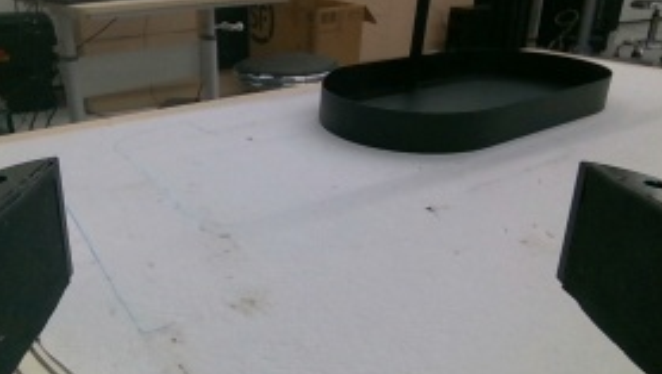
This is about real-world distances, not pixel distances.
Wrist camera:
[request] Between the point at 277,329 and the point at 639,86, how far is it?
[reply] about 518 mm
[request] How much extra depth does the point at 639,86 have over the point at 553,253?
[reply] about 305 mm
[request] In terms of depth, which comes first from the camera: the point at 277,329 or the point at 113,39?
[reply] the point at 277,329
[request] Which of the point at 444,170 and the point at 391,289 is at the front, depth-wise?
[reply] the point at 391,289
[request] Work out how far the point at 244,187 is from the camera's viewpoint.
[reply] about 313 mm
